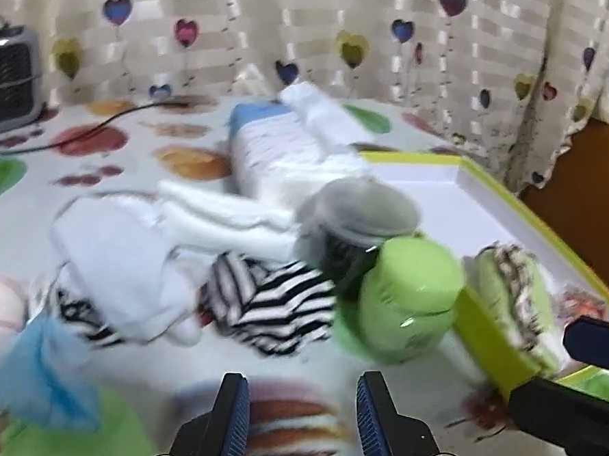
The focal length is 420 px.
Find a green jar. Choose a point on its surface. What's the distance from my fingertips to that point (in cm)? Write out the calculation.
Where the fingertips would meet: pixel (299, 385), depth: about 13.1 cm
Green jar: pixel (408, 304), depth: about 22.2 cm
Ahead = object depth - fingertip depth = 22.2 - 13.1 = 9.1 cm
Right of the fingertips: about 5.9 cm
Down from the fingertips: about -1.9 cm
Total distance = sqrt(ahead^2 + right^2 + down^2) = sqrt(9.1^2 + 5.9^2 + (-1.9)^2) = 11.0 cm
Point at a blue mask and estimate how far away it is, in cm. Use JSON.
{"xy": [42, 379], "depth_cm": 14.8}
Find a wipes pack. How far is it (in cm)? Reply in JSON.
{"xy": [281, 147], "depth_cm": 30.0}
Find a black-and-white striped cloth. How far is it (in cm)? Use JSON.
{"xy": [267, 304], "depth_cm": 23.0}
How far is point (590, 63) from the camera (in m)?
0.733
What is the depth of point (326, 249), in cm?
27.7
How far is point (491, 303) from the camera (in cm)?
27.0
